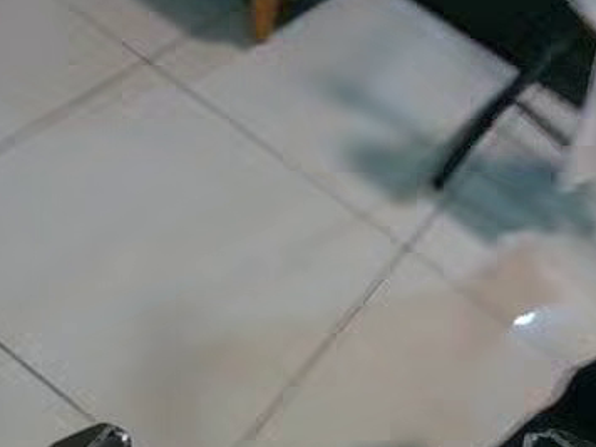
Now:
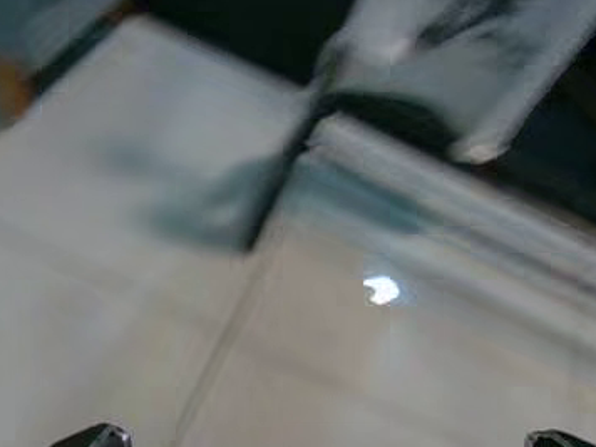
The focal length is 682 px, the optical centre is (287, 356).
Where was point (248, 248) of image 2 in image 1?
[436, 186]
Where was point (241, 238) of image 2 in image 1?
[431, 177]
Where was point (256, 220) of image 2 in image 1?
[448, 164]
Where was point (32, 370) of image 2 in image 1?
[258, 242]
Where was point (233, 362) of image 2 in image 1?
[416, 275]
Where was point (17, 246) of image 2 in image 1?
[254, 143]
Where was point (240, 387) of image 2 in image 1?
[419, 296]
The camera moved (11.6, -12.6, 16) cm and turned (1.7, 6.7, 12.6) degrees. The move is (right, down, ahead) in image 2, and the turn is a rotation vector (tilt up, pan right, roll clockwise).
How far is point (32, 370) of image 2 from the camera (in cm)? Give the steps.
Same point in image 1: (258, 242)
Lens distortion: small
With the camera's turn undone = (258, 242) rotated by (-1.7, -6.7, -12.6) degrees = (156, 279)
Parallax in x = 156 - 32 = 124 px
Pixels from centre = 156 - 287 = -131 px
Depth = (focal length * move right - pixels from centre * move ahead) / parallax = (682 * 11.6 - (-131) * 16) / 124 = (7911.2 - (-2096)) / 124 = 10007.2 / 124 = 80.7 cm
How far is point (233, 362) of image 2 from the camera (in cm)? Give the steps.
Same point in image 1: (416, 275)
Lens distortion: small
With the camera's turn undone = (416, 275) rotated by (-1.7, -6.7, -12.6) degrees = (317, 279)
Parallax in x = 317 - 233 = 84 px
Pixels from centre = 317 - 287 = 30 px
Depth = (focal length * move right - pixels from centre * move ahead) / parallax = (682 * 11.6 - 30 * 16) / 84 = (7911.2 - 480) / 84 = 7431.2 / 84 = 88.5 cm
